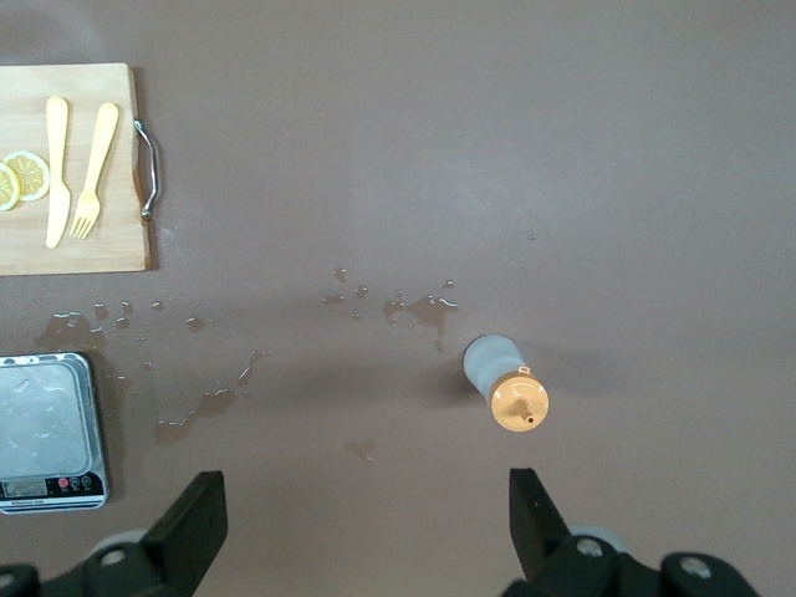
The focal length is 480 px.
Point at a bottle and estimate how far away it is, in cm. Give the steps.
Location: (495, 367)
Opposite edges: (485, 397), (529, 367)
Apparent size = √((529 − 485)² + (397 − 367)²) = 53 px
Actual size ≈ 5.1 cm
Depth = focal length × actual size ÷ apparent size = 480 × 5.1 ÷ 53 = 46.2 cm
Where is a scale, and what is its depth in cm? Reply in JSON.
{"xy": [51, 447], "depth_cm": 58.2}
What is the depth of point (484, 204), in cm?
57.6
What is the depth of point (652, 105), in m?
0.558
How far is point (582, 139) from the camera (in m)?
0.565
